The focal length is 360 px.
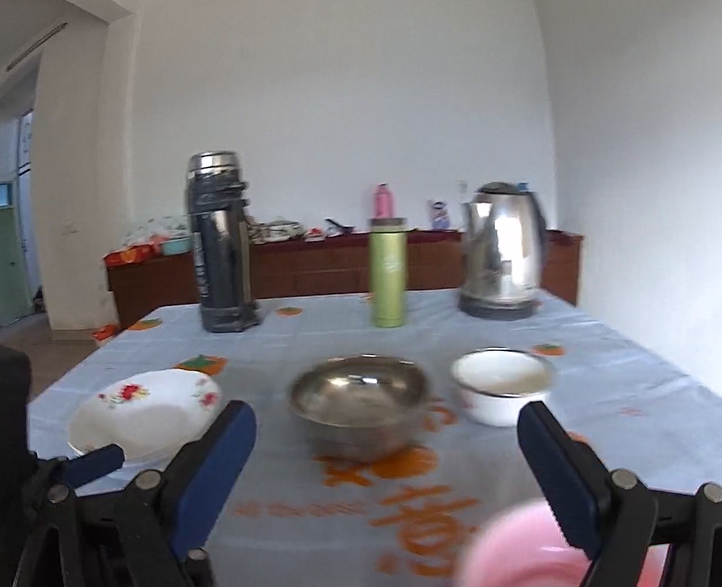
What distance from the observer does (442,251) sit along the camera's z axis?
230.6 cm

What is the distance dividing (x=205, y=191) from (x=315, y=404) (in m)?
0.442

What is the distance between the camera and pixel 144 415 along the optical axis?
0.345 meters

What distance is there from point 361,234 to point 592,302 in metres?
1.716

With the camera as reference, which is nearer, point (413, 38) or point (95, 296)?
point (413, 38)

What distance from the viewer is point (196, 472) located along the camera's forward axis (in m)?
0.072

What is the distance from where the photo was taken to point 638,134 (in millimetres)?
1429

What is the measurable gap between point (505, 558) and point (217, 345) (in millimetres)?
544

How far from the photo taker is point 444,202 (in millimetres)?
2583

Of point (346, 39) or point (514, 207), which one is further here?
point (346, 39)

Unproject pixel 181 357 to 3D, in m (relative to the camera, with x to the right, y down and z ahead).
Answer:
(-0.294, 0.102, 0.530)

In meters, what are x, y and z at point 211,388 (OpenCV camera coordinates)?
(-0.159, 0.098, 0.348)

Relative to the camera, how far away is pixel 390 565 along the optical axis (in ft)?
0.597

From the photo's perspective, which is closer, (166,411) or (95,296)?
(166,411)

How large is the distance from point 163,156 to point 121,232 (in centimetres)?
73.4

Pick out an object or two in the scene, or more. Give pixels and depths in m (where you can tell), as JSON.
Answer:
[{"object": "white enamel bowl", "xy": [501, 384]}, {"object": "wooden sideboard", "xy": [335, 267], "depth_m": 2.358}, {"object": "steel bowl", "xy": [359, 405], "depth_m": 0.327}, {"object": "red-pink plastic bowl", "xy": [546, 586], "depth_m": 0.141}]

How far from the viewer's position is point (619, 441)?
0.847 feet

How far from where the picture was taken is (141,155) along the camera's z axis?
2.543 meters
